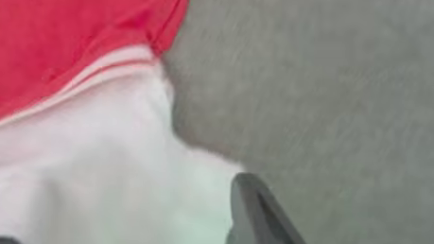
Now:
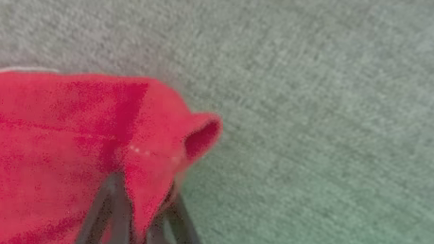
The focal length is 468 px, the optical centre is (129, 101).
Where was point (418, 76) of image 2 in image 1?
out of view
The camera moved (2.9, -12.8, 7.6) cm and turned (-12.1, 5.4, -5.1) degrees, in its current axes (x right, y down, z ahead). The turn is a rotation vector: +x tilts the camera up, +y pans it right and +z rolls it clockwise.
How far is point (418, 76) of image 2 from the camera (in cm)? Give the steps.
Match in image 1: out of view, so can't triangulate
Estimated depth ≈ 11.0 cm
